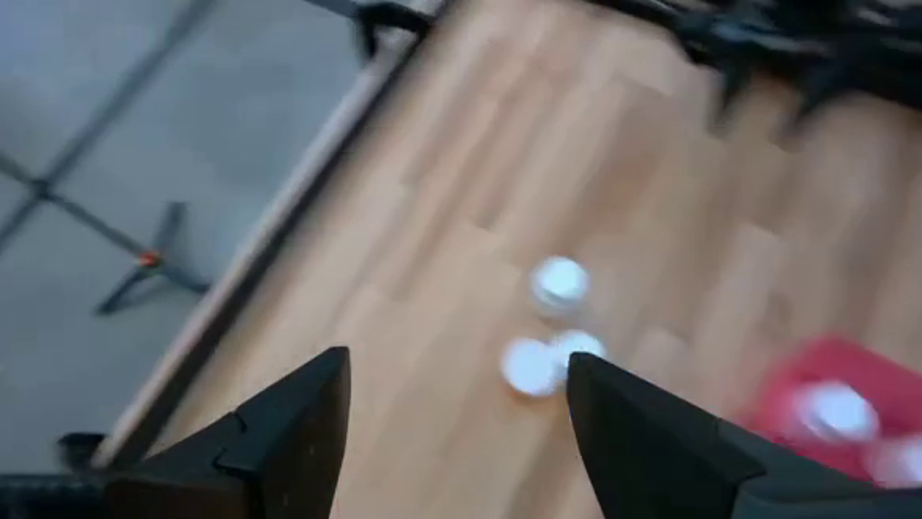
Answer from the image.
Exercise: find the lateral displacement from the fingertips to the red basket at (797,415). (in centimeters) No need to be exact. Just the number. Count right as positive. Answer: 29
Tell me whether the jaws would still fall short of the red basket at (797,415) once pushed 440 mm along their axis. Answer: Nope
